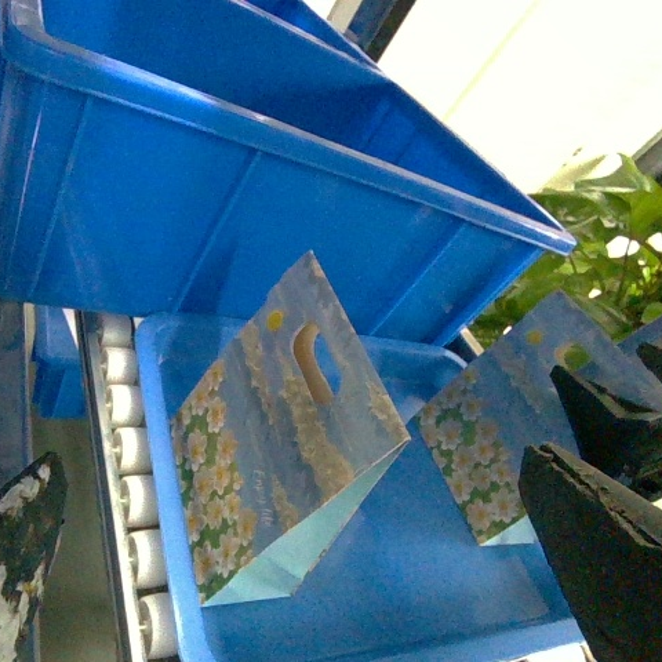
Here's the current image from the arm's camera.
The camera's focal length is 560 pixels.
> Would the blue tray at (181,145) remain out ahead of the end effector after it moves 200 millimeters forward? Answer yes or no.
Yes
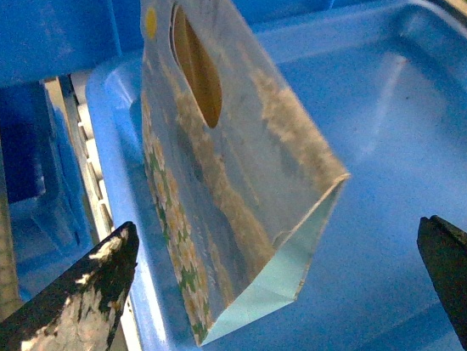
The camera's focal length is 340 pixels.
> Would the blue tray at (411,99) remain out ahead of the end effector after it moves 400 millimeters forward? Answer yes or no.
No
